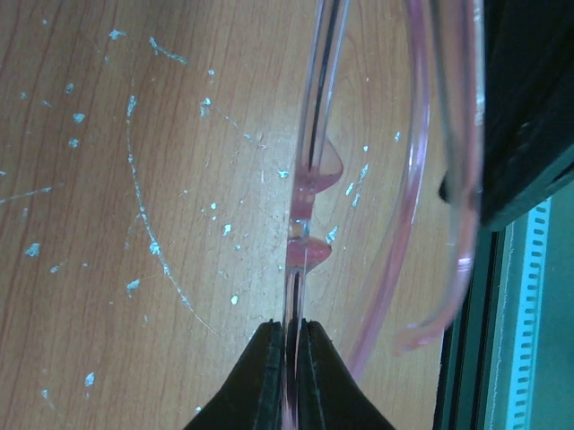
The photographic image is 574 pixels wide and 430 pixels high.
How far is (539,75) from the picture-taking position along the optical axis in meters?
0.066

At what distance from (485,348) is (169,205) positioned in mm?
295

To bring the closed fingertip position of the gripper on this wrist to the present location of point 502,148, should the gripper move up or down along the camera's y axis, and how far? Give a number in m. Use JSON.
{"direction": "up", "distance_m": 0.049}

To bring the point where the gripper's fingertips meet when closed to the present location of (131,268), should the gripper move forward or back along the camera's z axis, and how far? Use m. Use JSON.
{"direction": "forward", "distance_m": 0.081}

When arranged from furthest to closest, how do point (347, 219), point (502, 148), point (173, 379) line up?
point (347, 219)
point (173, 379)
point (502, 148)

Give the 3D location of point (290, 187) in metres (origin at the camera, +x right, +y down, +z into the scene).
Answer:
(0.004, -0.018, 0.217)

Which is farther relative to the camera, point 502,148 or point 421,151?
point 421,151

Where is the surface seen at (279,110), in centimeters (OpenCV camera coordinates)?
(-0.3, -6.4, 21.3)

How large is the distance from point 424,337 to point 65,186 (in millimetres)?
266

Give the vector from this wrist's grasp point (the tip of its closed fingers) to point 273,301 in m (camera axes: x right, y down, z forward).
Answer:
(-0.008, 0.017, 0.119)

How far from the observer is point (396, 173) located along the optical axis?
0.847 ft

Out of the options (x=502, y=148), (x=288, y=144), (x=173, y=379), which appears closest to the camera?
(x=502, y=148)

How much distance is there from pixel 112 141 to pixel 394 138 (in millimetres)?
186

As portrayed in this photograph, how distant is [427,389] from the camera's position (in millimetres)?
279

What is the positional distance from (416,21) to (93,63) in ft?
0.733

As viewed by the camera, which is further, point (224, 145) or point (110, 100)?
point (224, 145)

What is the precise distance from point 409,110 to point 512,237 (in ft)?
0.539

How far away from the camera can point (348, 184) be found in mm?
238

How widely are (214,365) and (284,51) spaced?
19.0cm

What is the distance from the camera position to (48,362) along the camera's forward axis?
0.161 meters

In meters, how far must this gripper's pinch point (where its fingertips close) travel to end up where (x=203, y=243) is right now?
0.110

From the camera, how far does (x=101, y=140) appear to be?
0.169 meters

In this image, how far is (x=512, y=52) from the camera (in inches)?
2.66

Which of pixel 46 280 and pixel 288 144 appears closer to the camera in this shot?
pixel 46 280

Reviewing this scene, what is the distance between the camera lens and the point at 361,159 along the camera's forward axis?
0.797ft

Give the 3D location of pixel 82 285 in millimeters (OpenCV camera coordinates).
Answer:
(-96, 33, 167)

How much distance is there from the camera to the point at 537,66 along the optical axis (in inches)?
2.58
